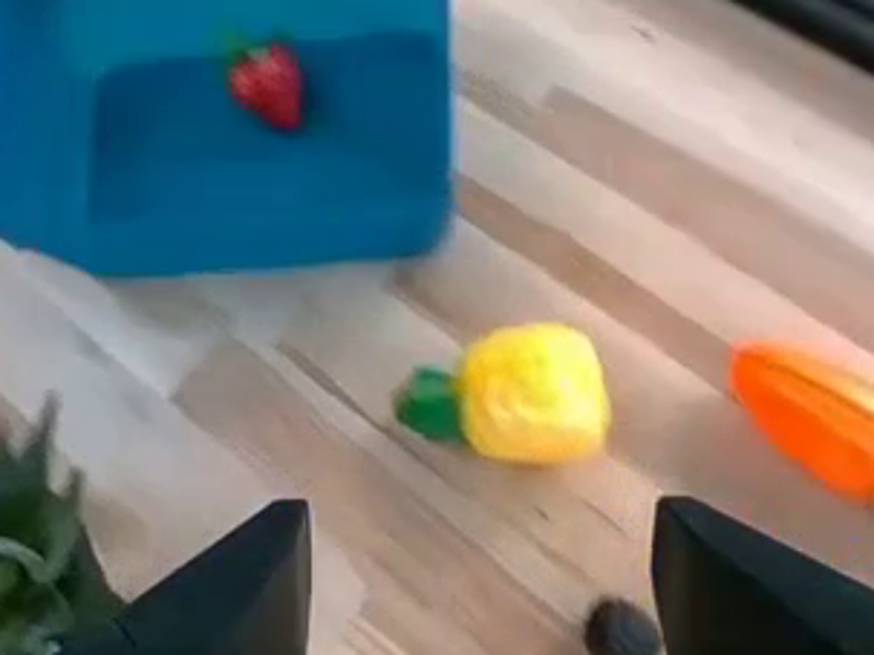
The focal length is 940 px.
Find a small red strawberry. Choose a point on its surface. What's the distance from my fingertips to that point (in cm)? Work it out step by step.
Where the fingertips would meet: pixel (495, 536), depth ≈ 10.9 cm
Small red strawberry: pixel (266, 73), depth ≈ 38.8 cm
Ahead = object depth - fingertip depth = 38.8 - 10.9 = 27.9 cm
Right of the fingertips ≈ -6.7 cm
Down from the fingertips ≈ -14.4 cm
Straight-line distance = sqrt(ahead^2 + right^2 + down^2) = sqrt(27.9^2 + (-6.7)^2 + (-14.4)^2) = 32.1 cm
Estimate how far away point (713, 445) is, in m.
0.347
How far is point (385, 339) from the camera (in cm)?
38.5
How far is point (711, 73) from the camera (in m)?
0.384
